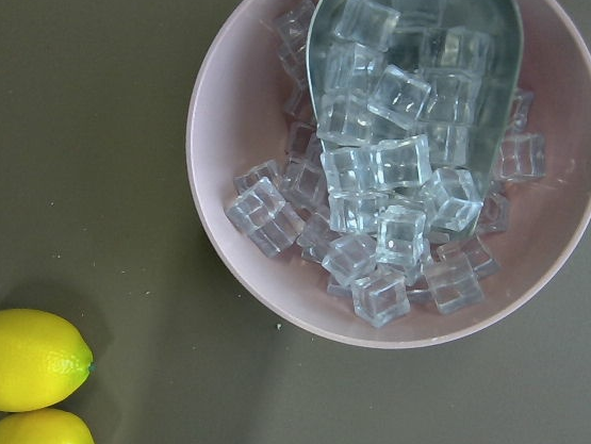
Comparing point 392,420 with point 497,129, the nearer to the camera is point 497,129.
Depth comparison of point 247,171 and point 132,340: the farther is point 132,340.
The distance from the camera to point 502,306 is 24.1 cm.
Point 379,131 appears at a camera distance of 25.2 cm.
